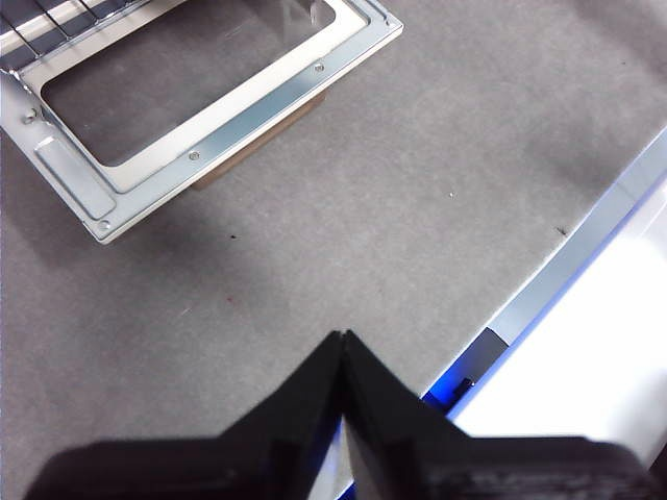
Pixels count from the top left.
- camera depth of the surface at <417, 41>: 450 mm
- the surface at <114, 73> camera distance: 399 mm
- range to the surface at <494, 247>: 394 mm
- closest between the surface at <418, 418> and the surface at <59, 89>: The surface at <418, 418>
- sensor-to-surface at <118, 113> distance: 388 mm
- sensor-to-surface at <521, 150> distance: 427 mm
